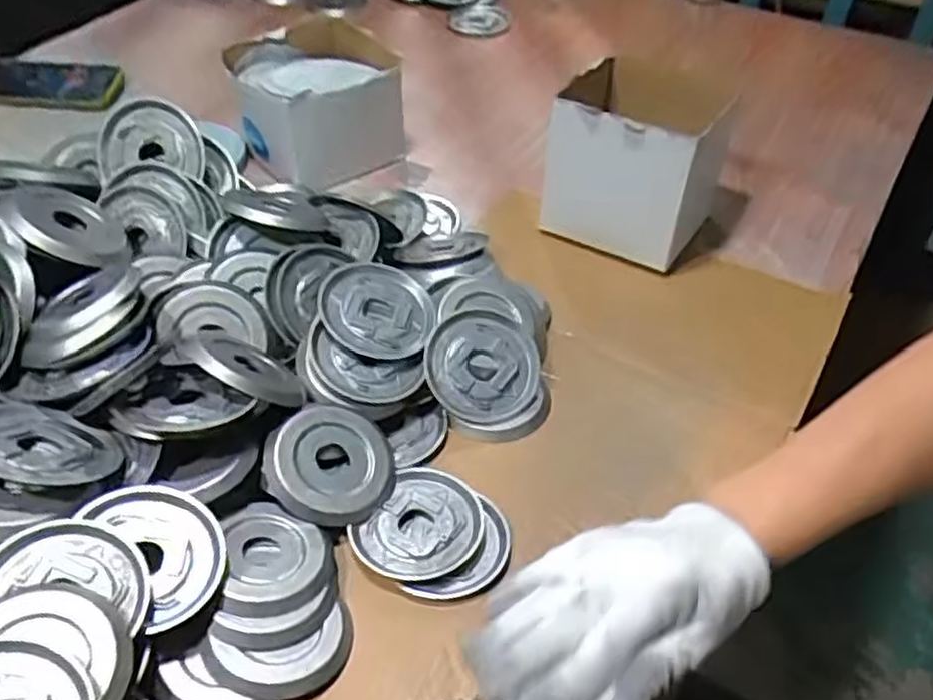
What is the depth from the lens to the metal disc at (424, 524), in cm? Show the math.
Opposite edges: (460, 479), (376, 573)
Real size across the view ~ 8.2 cm
Size in the image = sqrt((460 - 376)**2 + (573 - 479)**2) = 126 px
Focal length ~ 770 px
Depth = focal length * real size / size in the image = 770 * 8.2 / 126 = 50.1 cm
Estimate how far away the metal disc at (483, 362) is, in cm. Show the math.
Opposite edges: (424, 366), (541, 366)
Real size across the view ~ 8.6 cm
Size in the image = 541 - 424 = 117 px
Depth = focal length * real size / size in the image = 770 * 8.6 / 117 = 56.6 cm
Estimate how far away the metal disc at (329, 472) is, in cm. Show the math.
Opposite edges: (262, 466), (396, 466)
Real size across the view ~ 8.7 cm
Size in the image = 396 - 262 = 134 px
Depth = focal length * real size / size in the image = 770 * 8.7 / 134 = 50.0 cm
